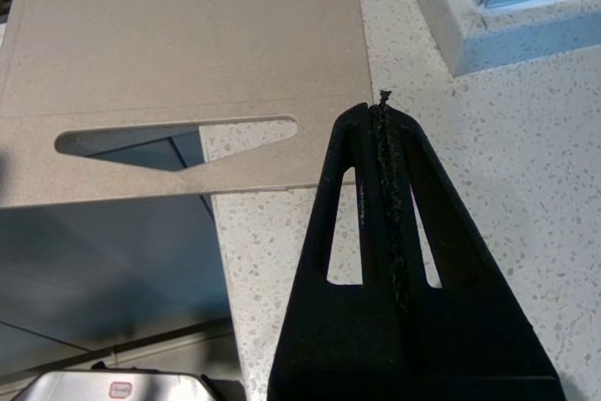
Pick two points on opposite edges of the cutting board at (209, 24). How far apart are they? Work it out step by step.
True size ≈ 25.4 cm
Edges: (7, 24), (361, 24)
Size in the image = 361 − 7 = 354 px
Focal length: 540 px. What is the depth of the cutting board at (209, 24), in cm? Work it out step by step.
Distance from the camera = focal length × true size ÷ size in the image = 540 × 25.4 ÷ 354 = 38.7 cm
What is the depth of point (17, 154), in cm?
33.3
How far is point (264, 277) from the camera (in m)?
0.30
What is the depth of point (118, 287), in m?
0.69
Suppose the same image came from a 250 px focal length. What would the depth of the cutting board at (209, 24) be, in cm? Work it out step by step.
Distance from the camera = focal length × true size ÷ size in the image = 250 × 25.4 ÷ 354 = 17.9 cm
